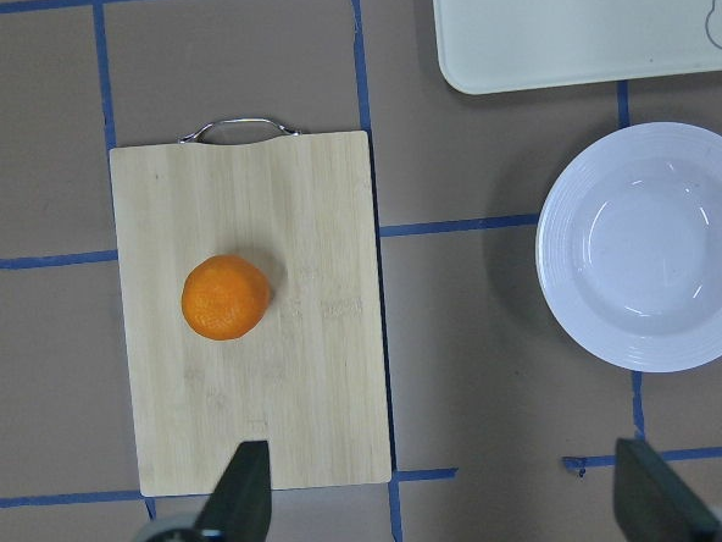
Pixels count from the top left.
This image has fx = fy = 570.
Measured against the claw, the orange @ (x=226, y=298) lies left.
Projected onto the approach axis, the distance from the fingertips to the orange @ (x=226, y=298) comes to 30.3 centimeters.
